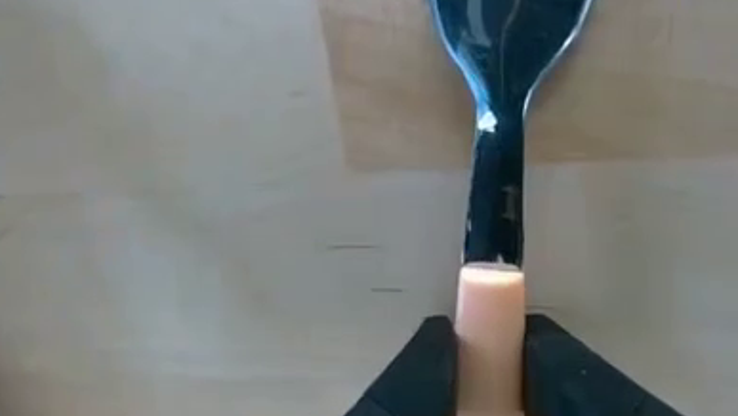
(1) How far is the fork at (491,6) from me, looking through this camera? Report lengths in cm. Round it.
Solution: Estimated at 8 cm.
(2) Check whether the distance from the camera to the spot at (546,365) exceeds 4 cm. Return a boolean.
Solution: True
(3) i need the depth for the spot at (212,186)
Report lengths in cm. Round it.
Solution: 11 cm, roughly.
(4) What's the depth to the spot at (523,332)? Report lengths in cm. Round it.
Solution: 9 cm.
(5) Next: the spot at (643,16) or the spot at (227,117), which is closer to the camera?
Solution: The spot at (643,16) is in front.
(6) Calculate the distance from the fork at (491,6) to the spot at (523,332). Report lengths in cm. Round it.
Solution: Roughly 5 cm.
(7) Could you estimate how far the spot at (348,60) is from the camera? Report lengths in cm. Round it.
Solution: I'd estimate 9 cm.
